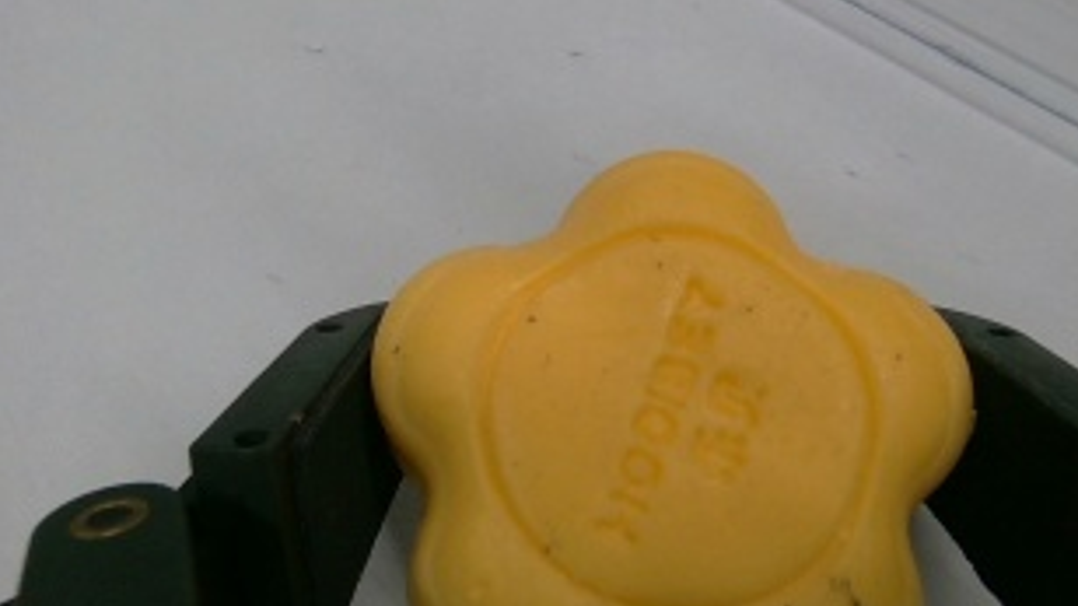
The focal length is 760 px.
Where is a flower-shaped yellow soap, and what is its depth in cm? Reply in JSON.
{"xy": [673, 397], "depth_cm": 6.5}
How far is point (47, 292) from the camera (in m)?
0.117
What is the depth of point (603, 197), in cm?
7.3
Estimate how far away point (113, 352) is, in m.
0.113
